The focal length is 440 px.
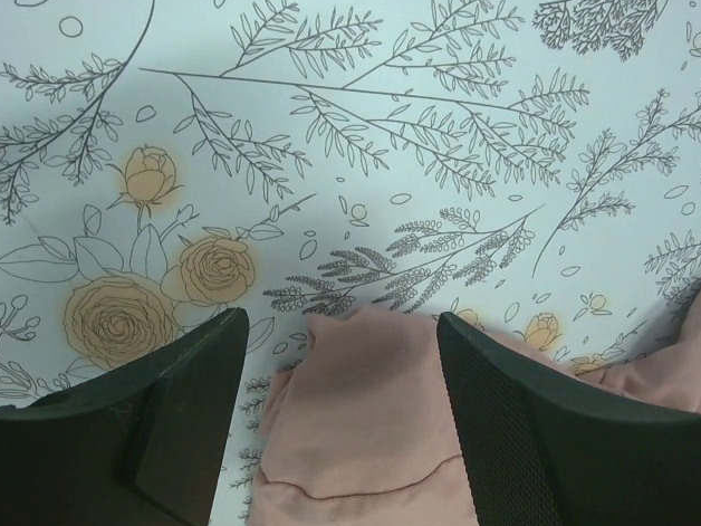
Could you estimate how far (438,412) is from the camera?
0.561 ft

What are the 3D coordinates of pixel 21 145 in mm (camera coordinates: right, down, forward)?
(-104, -37, 135)

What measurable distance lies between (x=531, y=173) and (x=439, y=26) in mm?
65

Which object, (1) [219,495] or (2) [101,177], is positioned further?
(1) [219,495]

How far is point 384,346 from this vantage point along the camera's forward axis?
167mm

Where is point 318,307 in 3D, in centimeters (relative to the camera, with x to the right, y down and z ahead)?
(-1.3, 1.8, 17.2)

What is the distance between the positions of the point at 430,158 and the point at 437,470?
0.124 metres

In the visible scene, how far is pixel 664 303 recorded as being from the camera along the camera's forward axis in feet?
0.676

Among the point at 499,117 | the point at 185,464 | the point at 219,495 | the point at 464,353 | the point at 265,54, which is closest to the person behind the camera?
the point at 185,464

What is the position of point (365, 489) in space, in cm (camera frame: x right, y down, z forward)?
(0.6, 8.9, 17.0)

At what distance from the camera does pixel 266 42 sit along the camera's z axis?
0.459 ft

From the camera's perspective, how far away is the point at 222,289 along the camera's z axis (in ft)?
0.533

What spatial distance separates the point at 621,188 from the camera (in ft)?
0.597

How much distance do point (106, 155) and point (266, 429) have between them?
120mm

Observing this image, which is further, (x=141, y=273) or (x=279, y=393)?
(x=279, y=393)

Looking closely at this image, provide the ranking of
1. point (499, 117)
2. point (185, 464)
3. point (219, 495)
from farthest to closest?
1. point (219, 495)
2. point (499, 117)
3. point (185, 464)

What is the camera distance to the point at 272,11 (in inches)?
5.41

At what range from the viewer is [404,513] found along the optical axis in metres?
0.175

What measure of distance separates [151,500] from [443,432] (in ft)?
0.403

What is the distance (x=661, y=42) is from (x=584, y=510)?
17.8cm

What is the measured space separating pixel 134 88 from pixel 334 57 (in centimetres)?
6.5

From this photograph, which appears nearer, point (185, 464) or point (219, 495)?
point (185, 464)

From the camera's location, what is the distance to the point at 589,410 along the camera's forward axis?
6.8 cm
